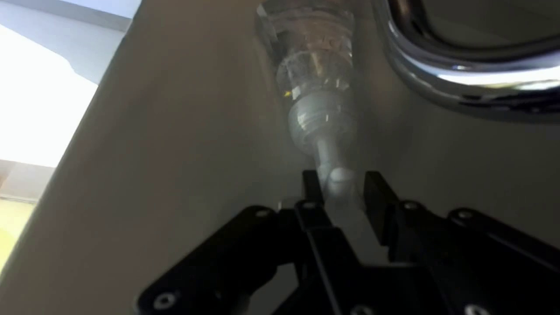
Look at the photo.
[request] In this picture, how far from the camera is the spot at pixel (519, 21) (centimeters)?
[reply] 40.6 centimeters
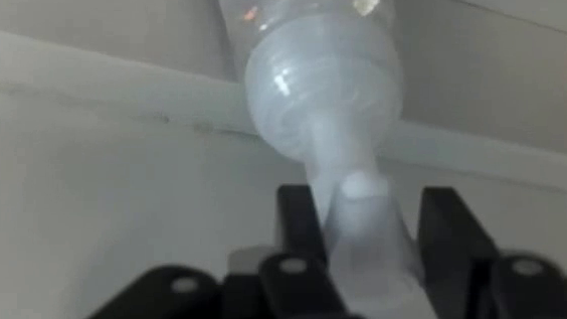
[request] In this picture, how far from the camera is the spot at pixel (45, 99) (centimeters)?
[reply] 25.1 centimeters
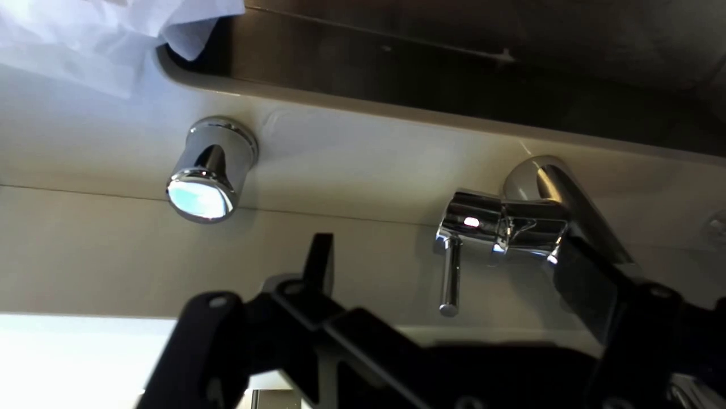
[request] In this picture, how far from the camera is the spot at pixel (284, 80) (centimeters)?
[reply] 29.4 centimeters
